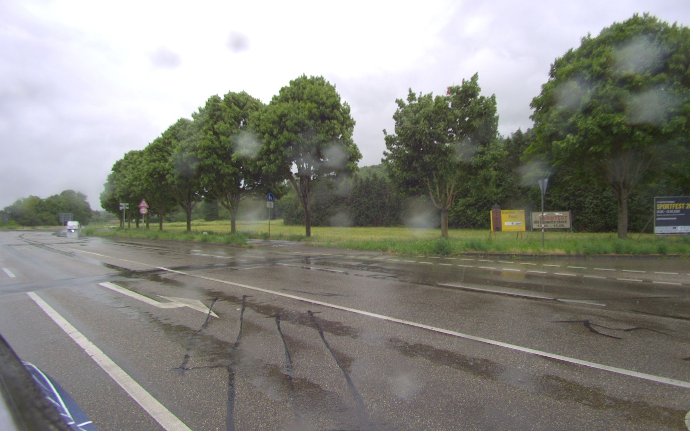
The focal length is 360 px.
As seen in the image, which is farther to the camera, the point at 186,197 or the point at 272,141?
the point at 186,197

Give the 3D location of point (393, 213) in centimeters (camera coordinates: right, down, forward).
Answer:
(835, -18, 5554)

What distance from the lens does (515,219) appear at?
22352mm

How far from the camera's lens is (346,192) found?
64.6 m

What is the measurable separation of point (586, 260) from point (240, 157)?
19.2 meters

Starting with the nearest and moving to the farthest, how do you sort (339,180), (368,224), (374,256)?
(374,256) → (339,180) → (368,224)

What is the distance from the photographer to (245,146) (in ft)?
76.2

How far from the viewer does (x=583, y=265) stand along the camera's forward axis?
14065 mm

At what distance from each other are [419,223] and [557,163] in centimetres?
3002

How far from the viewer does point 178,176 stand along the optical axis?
3080cm

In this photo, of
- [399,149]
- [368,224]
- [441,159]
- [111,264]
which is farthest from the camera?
[368,224]

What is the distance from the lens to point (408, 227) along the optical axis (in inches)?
2046

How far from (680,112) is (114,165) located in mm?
68315

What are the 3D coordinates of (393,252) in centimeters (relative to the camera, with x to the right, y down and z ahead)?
(248, 171, 1649)

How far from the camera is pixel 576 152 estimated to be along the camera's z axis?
20.1 m

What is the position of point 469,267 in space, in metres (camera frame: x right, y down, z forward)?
(5.50, 2.18, 15.14)

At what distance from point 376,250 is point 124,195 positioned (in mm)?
45083

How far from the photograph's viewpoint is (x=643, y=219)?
3399 cm

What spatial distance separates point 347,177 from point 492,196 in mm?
24736

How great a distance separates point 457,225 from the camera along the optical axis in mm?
47096

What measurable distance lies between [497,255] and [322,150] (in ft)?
39.1

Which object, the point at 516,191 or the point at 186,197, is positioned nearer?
the point at 186,197

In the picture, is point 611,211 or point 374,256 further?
point 611,211
